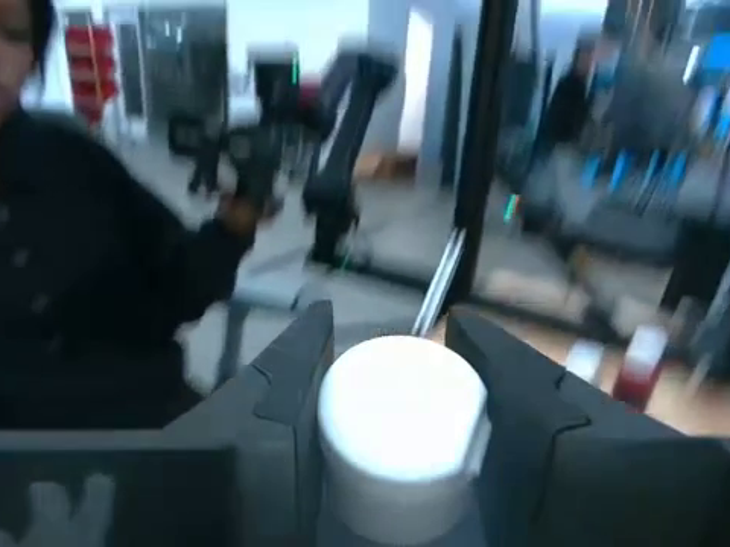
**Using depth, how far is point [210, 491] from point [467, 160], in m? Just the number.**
0.652

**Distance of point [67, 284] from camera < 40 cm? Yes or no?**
No

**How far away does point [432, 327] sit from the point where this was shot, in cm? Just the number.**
68.3

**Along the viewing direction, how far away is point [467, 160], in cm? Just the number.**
65.0

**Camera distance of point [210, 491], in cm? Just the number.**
3.6

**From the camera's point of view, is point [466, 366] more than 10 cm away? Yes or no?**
No

